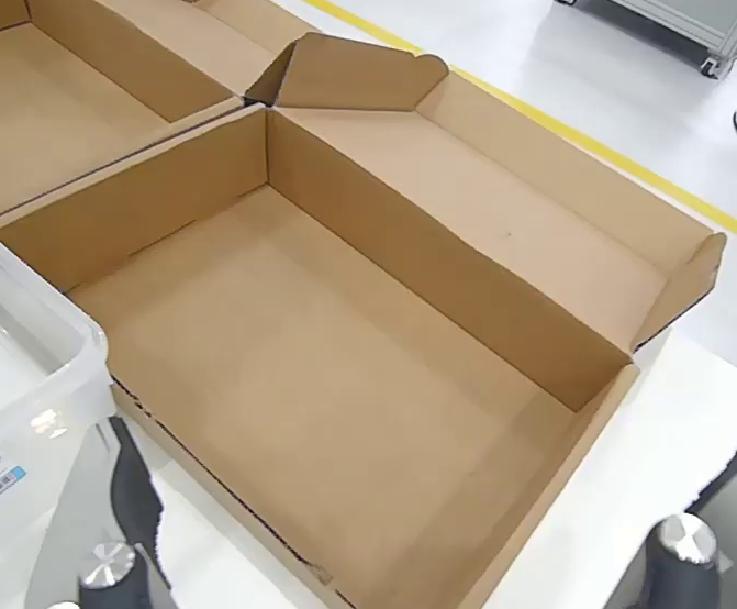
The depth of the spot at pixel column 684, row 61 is 2404 mm.
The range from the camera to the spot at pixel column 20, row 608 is 244 mm.
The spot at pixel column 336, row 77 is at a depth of 454 mm.
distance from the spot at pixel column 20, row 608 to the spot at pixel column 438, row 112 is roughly 525 mm
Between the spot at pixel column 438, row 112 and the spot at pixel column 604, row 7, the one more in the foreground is the spot at pixel column 438, row 112.
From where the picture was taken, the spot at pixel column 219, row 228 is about 421 mm away.
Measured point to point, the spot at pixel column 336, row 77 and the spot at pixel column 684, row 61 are 2621 mm apart.
